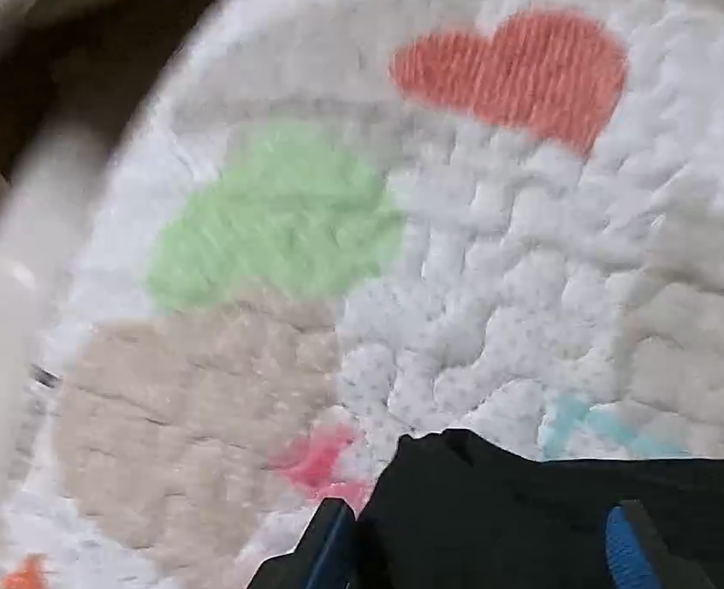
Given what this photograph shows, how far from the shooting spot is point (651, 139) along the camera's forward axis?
0.164 meters

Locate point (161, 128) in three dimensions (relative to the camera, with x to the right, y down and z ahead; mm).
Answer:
(-105, -85, 247)

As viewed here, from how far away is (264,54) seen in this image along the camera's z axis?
238mm

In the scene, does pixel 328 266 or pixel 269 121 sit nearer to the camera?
pixel 328 266

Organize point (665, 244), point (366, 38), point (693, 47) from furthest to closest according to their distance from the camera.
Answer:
point (366, 38)
point (693, 47)
point (665, 244)

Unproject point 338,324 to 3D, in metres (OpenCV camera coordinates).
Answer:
(-0.008, 0.010, 0.170)

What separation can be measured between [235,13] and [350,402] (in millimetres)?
240

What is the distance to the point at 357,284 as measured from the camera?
17.4cm

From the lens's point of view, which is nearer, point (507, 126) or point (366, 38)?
point (507, 126)

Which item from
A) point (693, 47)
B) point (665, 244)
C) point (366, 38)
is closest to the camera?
point (665, 244)

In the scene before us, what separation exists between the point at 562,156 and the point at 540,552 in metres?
0.130

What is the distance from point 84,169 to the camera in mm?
775

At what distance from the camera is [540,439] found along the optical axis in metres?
0.143

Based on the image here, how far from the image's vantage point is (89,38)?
92.0cm

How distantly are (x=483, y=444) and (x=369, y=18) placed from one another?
19.3 cm

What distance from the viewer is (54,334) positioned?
220mm

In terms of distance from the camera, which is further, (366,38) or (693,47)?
(366,38)

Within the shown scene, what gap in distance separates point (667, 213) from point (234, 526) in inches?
6.93

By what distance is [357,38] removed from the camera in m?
0.220

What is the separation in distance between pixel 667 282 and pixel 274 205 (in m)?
0.141

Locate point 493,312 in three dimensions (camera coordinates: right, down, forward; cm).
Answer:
(4.1, 0.5, 16.0)

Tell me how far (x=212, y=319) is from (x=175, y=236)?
0.047 meters

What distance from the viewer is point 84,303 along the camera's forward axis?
0.707ft
